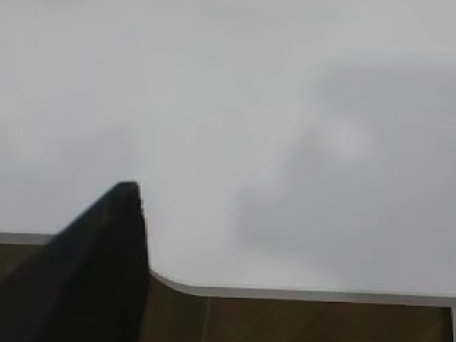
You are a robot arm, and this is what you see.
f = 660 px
[INFO] the curved notch located at <189, 290> lateral offset from the jaws: Left by 5.8 centimeters.
[INFO] the curved notch located at <189, 290> depth along approach from the fingertips: 17.2 centimeters.
[INFO] gripper-frame vertical shift to the curved notch located at <189, 290>: Down by 16.6 centimeters.
